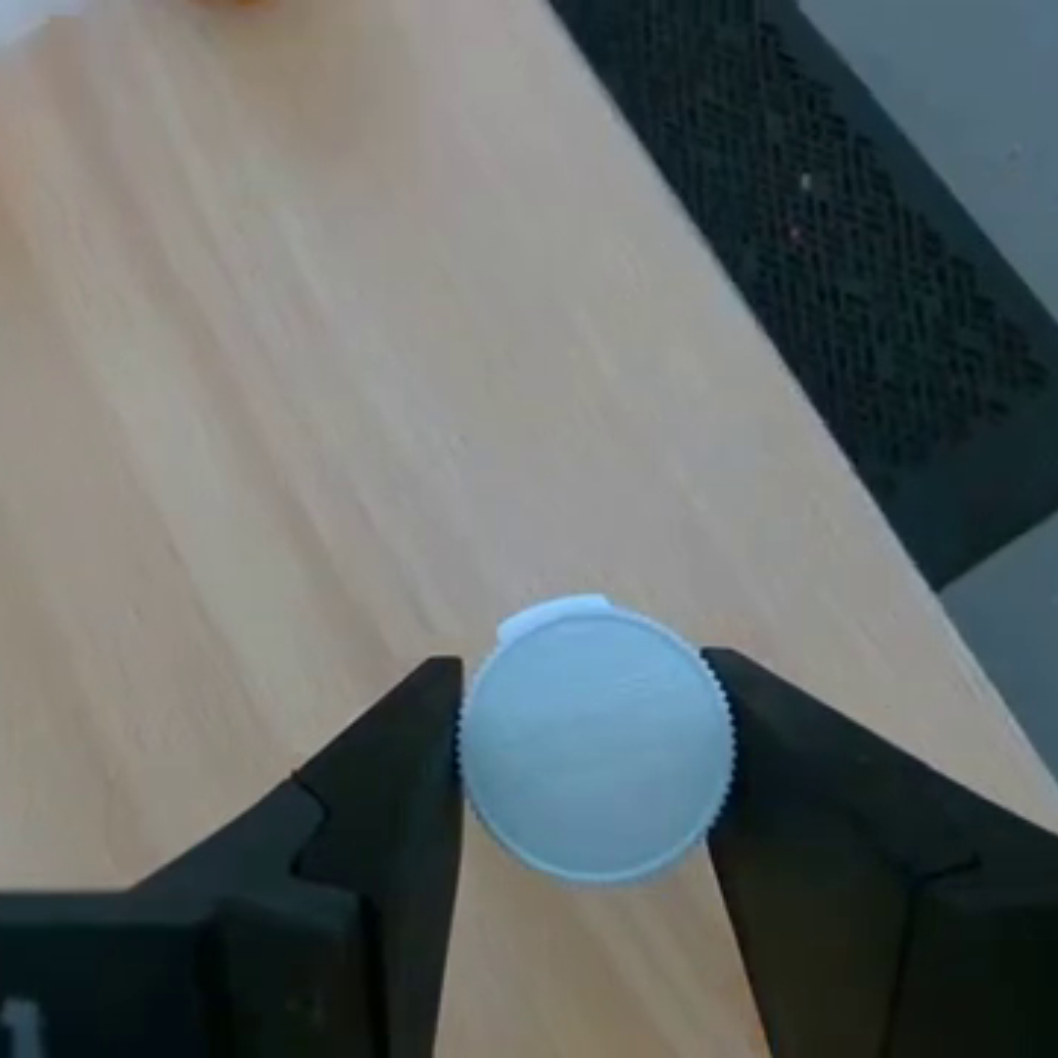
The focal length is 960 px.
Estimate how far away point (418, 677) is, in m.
0.098
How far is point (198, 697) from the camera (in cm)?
18.3
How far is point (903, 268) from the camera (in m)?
0.618
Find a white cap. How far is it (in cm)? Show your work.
Position in the image: (595, 715)
Edge pixels: (471, 683), (721, 808)
Apparent span = sqrt((721 - 471)^2 + (808 - 683)^2) = 280 px
True span ≈ 2.6 cm
Depth = focal length * true span / apparent span = 960 * 2.6 / 280 = 8.9 cm
